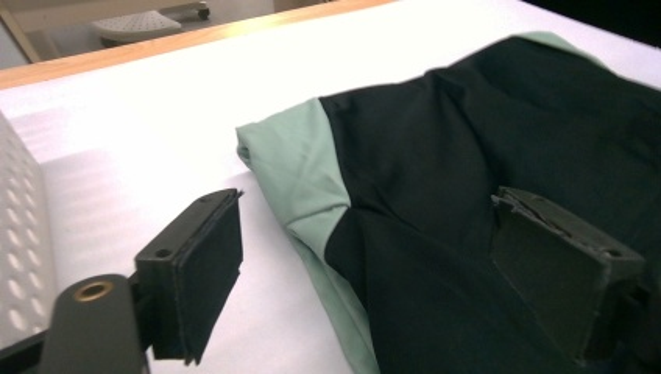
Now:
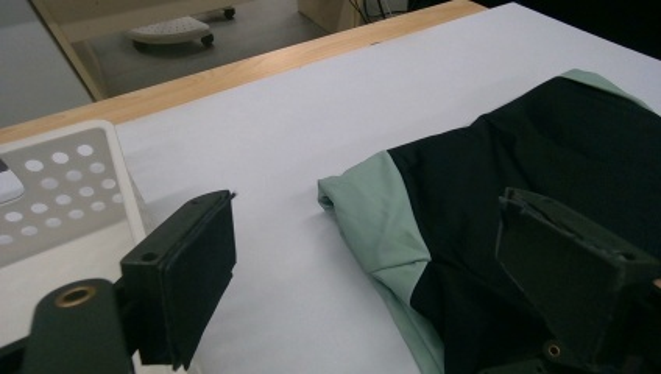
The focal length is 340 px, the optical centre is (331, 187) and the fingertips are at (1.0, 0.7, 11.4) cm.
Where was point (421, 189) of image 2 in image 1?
[351, 135]
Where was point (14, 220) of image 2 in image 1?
out of view
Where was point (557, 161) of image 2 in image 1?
[507, 112]
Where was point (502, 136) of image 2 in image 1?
[449, 87]
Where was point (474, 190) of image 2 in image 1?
[412, 138]
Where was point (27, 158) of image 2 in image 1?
out of view
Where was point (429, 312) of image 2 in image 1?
[346, 268]
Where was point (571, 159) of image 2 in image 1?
[523, 111]
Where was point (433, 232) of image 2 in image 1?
[357, 176]
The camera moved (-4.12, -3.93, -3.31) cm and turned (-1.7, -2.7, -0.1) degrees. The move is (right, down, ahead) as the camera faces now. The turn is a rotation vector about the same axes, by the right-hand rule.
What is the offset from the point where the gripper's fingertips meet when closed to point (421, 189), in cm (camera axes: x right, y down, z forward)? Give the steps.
Same point in image 1: (351, 135)
Lens distortion: small
Corrected for the turn = (351, 135) rotated by (1.7, 2.7, 0.1) degrees = (367, 124)
Parallax in y = 124 - 189 = -65 px
Pixels from centre = 124 - 187 = -63 px
Depth = (focal length * move down - pixels from centre * move ahead) / parallax = (340 * (-3.93) - (-63) * (-3.31)) / (-65) = (-1336.2 - 208.53) / (-65) = -1544.73 / (-65) = 23.8 cm
Right of the camera = (x - centre x) * depth / focal length = (421 - 331) * 23.8 / 340 = 6.3 cm
Down from the camera = (y - centre y) * depth / focal length = (189 - 187) * 23.8 / 340 = 0.1 cm
From the fingertips = (right, down, depth) - fingertips = (6.3, 0.1, 23.8) - (1.0, 0.7, 11.4) = (5.3, -0.6, 12.4) cm
Would the fingertips close on that exact spot? no
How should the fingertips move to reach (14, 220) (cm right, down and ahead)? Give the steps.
Same point in image 1: out of view, so can't triangulate
Depth by eye: about 22.9 cm
Right of the camera: about -21.6 cm
Down from the camera: about 2.3 cm
From the fingertips = (right, down, depth) - fingertips = (-21.6, 2.3, 22.9) - (1.0, 0.7, 11.4) = (-22.6, 1.6, 11.5) cm
Would the fingertips close on that exact spot? no
